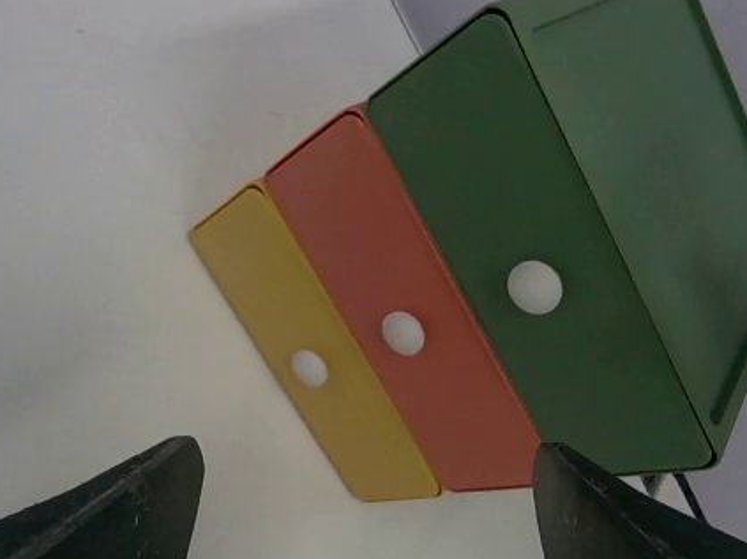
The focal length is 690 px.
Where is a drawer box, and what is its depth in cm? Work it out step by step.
Pixel: (569, 136)
Edge pixels: (510, 1), (701, 466)
Size in the image = √((701 - 510)² + (466 - 1)²) = 503 px
True size ≈ 18.2 cm
Distance from the camera = focal length · true size / size in the image = 690 · 18.2 / 503 = 25.0 cm
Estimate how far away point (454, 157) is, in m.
0.265
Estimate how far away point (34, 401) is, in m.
0.300
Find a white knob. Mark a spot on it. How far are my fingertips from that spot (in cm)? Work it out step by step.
Where the fingertips would meet: pixel (366, 454), depth ≈ 14.9 cm
White knob: pixel (534, 281), depth ≈ 26.5 cm
Forward = object depth - fingertip depth = 26.5 - 14.9 = 11.6 cm
Right of the fingertips ≈ 6.0 cm
Down from the fingertips ≈ -5.3 cm
Distance = √(forward² + right² + down²) = √(11.6² + 6.0² + (-5.3)²) = 14.1 cm
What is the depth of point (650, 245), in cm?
26.1
